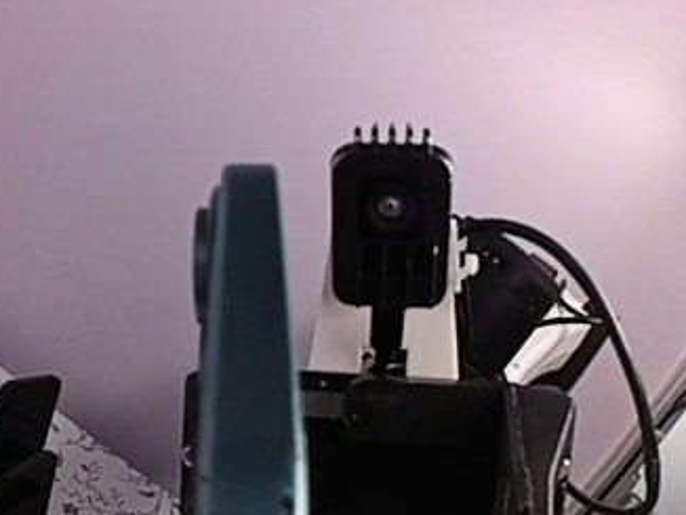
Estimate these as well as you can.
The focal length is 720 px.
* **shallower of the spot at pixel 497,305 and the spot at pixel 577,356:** The spot at pixel 497,305
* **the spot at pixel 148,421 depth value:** 81.1 cm
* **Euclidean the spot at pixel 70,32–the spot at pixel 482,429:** 74.2 cm
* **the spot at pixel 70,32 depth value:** 77.6 cm
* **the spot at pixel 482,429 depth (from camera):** 21.1 cm
